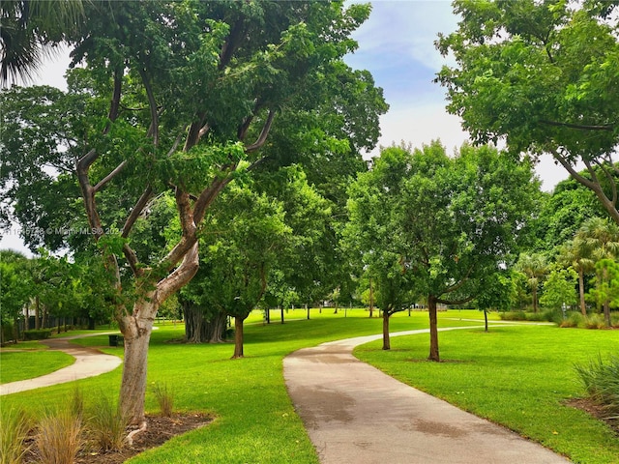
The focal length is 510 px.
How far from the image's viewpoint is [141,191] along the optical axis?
9344mm

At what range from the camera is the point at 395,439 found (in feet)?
23.0

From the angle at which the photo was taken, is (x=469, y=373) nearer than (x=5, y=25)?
No

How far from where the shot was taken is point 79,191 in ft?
31.8

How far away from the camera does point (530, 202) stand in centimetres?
1550

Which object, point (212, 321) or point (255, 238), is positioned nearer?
point (255, 238)

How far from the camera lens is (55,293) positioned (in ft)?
23.0

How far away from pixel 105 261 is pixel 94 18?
11.7 feet

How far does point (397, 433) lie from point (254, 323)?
183 ft

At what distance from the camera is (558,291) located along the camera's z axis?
1690 inches

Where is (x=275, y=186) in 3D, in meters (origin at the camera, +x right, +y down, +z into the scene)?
(-0.70, -0.94, 10.45)

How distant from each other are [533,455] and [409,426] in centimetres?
202

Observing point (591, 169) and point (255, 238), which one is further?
point (255, 238)

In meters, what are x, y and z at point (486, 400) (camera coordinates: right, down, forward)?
(3.42, 3.25, 9.82)

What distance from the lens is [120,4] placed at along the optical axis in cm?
662

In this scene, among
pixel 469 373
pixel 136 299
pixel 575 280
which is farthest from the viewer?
pixel 575 280

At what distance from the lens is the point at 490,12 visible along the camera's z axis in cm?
955

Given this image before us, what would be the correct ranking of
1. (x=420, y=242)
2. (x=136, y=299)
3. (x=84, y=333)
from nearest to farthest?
1. (x=136, y=299)
2. (x=420, y=242)
3. (x=84, y=333)

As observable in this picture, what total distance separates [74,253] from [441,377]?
9.70 meters

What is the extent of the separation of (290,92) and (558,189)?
53.8m

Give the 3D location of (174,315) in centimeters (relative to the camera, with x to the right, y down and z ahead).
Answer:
(-1532, 950, 5784)

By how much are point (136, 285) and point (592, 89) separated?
7.15 m

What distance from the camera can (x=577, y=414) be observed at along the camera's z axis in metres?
8.48
